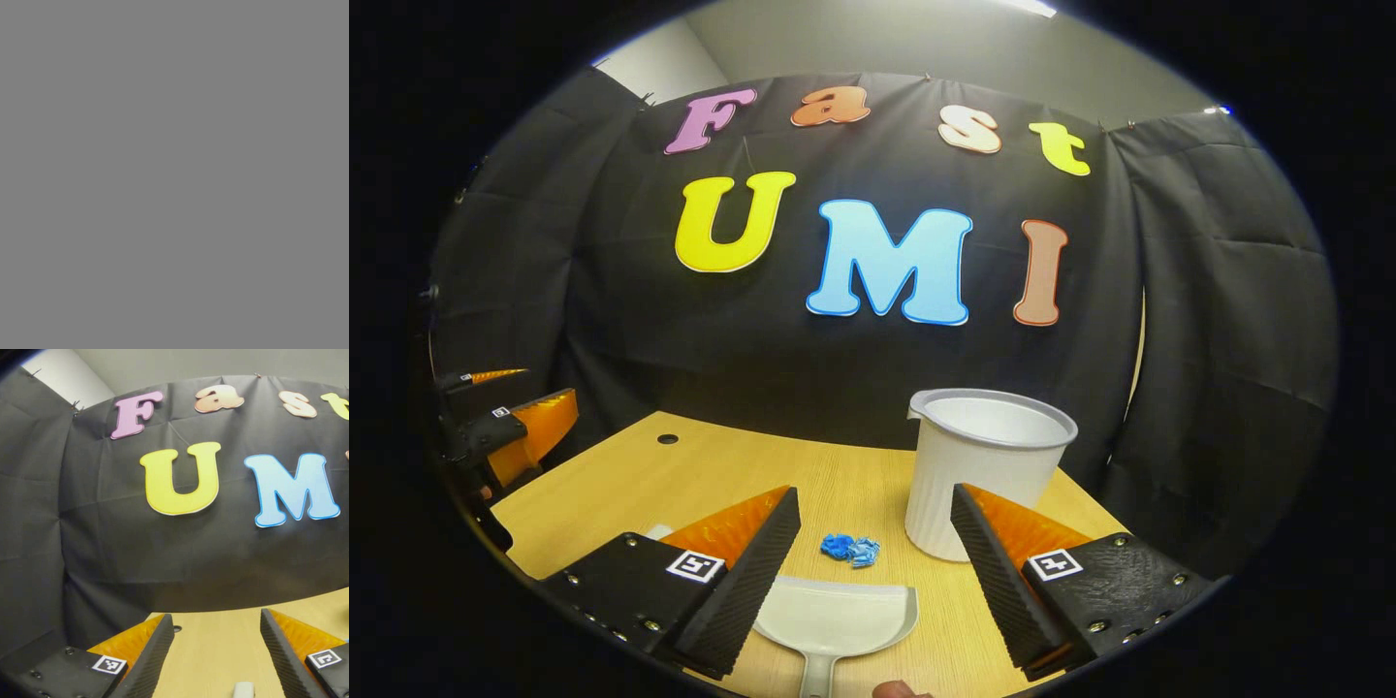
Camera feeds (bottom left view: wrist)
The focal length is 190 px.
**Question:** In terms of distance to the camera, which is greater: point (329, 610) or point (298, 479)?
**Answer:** Point (298, 479).

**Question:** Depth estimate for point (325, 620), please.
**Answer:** 38.3 centimetres.

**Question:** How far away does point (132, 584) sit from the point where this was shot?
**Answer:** 72.9 centimetres.

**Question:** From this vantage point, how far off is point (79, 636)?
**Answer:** 67.2 centimetres.

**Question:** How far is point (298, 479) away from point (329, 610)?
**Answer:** 59.6 centimetres.

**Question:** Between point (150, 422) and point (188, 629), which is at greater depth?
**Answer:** Point (150, 422).

